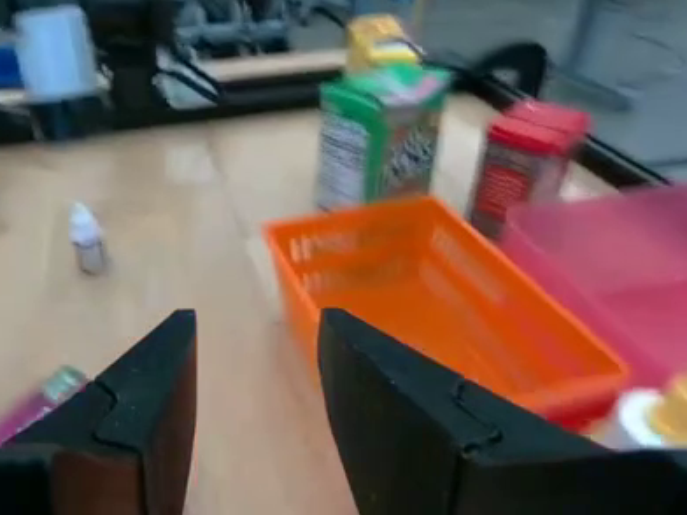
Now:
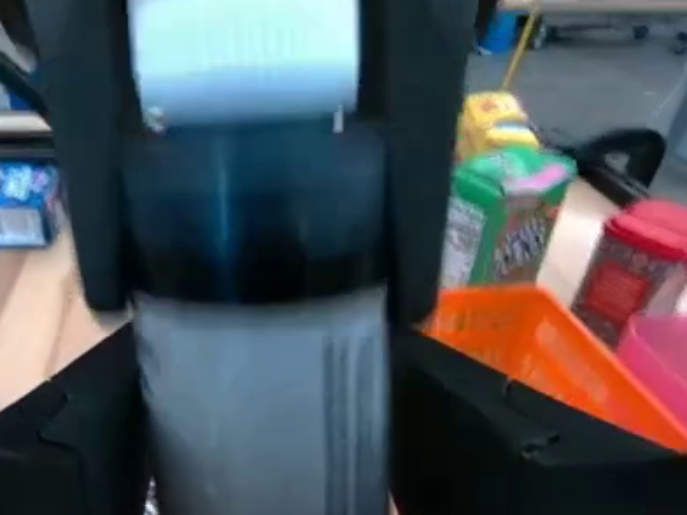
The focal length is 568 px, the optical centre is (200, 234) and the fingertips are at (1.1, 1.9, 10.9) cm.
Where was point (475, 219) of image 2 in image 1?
[360, 137]
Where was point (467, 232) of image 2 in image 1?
[354, 150]
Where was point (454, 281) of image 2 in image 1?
[353, 200]
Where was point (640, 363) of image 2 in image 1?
[523, 254]
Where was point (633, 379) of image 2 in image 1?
[522, 274]
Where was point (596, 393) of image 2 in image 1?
[494, 294]
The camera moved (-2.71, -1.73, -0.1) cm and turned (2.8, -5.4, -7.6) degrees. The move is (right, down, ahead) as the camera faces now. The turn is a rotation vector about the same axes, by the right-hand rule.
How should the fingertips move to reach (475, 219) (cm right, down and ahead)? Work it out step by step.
In image 1: (360, 137)
Lens distortion: small
Without the rotation = (360, 137) rotated by (-2.8, 5.4, 7.6) degrees = (428, 189)
Shift in x = 428 - 475 = -47 px
Pixels from centre = 428 - 200 = 228 px
Depth = (focal length × move right - pixels from centre × move ahead) / shift = (568 × (-2.71) - 228 × (-0.1)) / (-47) = (-1539.28 - (-22.8)) / (-47) = -1516.48 / (-47) = 32.3 cm
Right of the camera ≈ 15.8 cm
Down from the camera ≈ -0.8 cm
From the fingertips = (right, down, depth) - fingertips = (15.8, -0.8, 32.3) - (1.1, 1.9, 10.9) = (14.7, -2.7, 21.4) cm
Is that point where the fingertips would close? no
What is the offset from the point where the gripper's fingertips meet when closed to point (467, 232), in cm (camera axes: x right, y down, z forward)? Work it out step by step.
In image 1: (354, 150)
Lens distortion: small
Without the rotation = (354, 150) rotated by (-2.8, 5.4, 7.6) degrees = (420, 201)
Shift in x = 420 - 467 = -47 px
Pixels from centre = 420 - 200 = 220 px
Depth = (focal length × move right - pixels from centre × move ahead) / shift = (568 × (-2.71) - 220 × (-0.1)) / (-47) = (-1539.28 - (-22)) / (-47) = -1517.28 / (-47) = 32.3 cm
Right of the camera = (x - centre x) × depth / focal length = (467 - 200) × 32.3 / 568 = 15.2 cm
Down from the camera = (y - centre y) × depth / focal length = (232 - 234) × 32.3 / 568 = -0.1 cm
From the fingertips = (right, down, depth) - fingertips = (15.2, -0.1, 32.3) - (1.1, 1.9, 10.9) = (14.1, -2.0, 21.4) cm
Is that point where the fingertips would close? no
